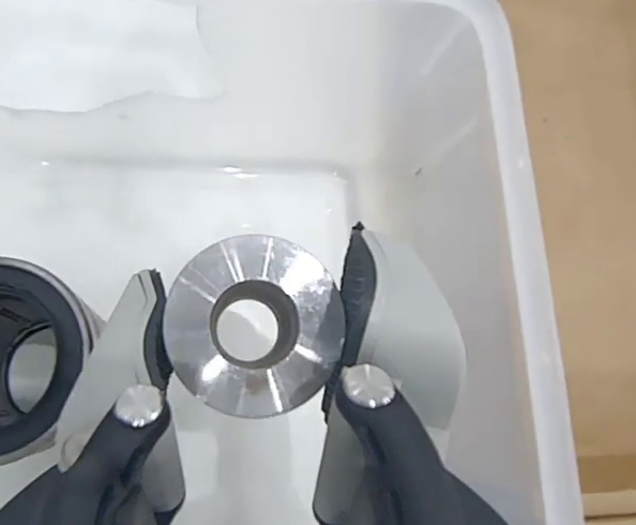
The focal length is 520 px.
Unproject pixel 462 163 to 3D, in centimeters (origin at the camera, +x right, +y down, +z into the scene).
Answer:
(4.0, -2.8, 15.0)

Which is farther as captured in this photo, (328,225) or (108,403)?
(328,225)

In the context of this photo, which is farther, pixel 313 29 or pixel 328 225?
pixel 328 225

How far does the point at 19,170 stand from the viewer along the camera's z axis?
195mm

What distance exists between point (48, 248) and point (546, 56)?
0.838ft

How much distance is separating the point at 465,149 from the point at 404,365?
2.93 inches

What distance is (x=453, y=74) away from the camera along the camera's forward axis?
0.15 metres

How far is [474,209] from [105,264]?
5.40 inches

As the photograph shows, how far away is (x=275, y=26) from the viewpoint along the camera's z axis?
0.14 metres

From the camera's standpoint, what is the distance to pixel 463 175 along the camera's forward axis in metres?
0.15

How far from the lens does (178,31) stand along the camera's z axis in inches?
5.55

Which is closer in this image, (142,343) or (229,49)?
(142,343)

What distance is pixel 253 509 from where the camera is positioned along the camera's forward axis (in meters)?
0.19

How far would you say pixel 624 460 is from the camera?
0.21m

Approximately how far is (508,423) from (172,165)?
6.17 inches

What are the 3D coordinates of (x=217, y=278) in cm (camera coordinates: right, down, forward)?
(-2.3, 0.3, 11.0)

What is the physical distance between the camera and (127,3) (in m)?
0.13

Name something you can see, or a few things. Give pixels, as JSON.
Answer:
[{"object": "clear plastic bin", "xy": [525, 241]}, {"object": "silver metal ring", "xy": [256, 341]}]
